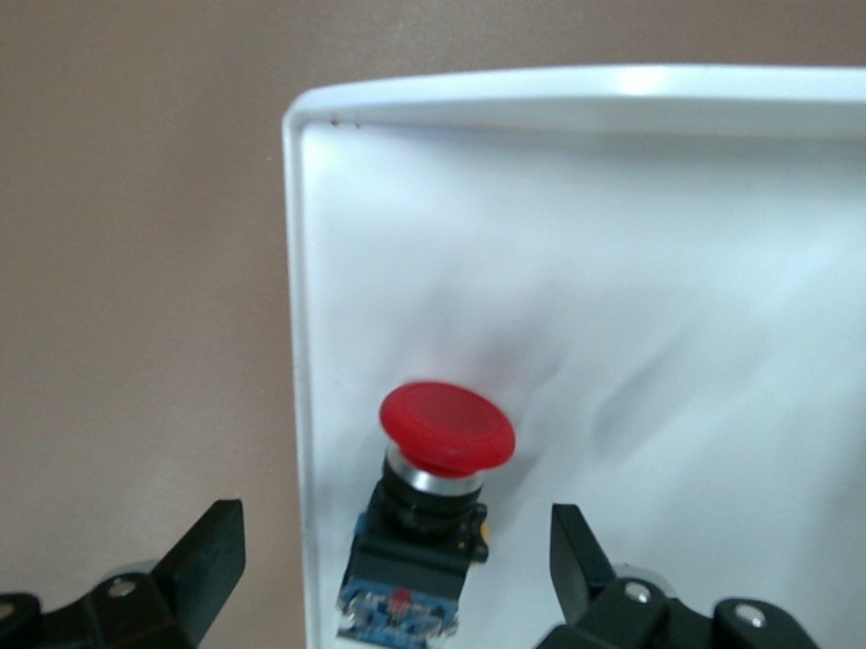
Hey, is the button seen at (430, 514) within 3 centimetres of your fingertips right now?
yes
